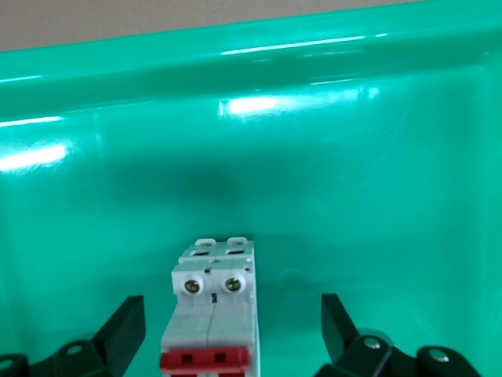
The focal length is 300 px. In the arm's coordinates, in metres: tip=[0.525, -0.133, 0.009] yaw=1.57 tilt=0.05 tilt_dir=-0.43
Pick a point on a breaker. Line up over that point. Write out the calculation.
Breaker: at (209, 338)
Going straight down, the gripper lands at: (234, 288)
Offset right in the image ≈ -0.004 m
Offset up in the image ≈ 0.012 m, ignoring height (the point only appears below the landing spot because of the viewpoint)
Image right, in the arm's axes = (cos(yaw), sin(yaw)) = (cos(1.57), sin(1.57)) = (0.001, 1.000)
Image up, in the arm's axes = (-sin(yaw), cos(yaw)) = (-1.000, 0.001)
Move = offset right × image right + offset up × image up = -0.004 × (0.001, 1.000) + 0.012 × (-1.000, 0.001) = (-0.012, -0.004) m
Target = tip + move = (0.525, -0.133) + (-0.012, -0.004) = (0.513, -0.137) m
Length of the move = √((-0.012)² + (-0.004)²) = 0.013 m
Lined up to begin with (within 0.02 m)? 0.013 < 0.02, so yes
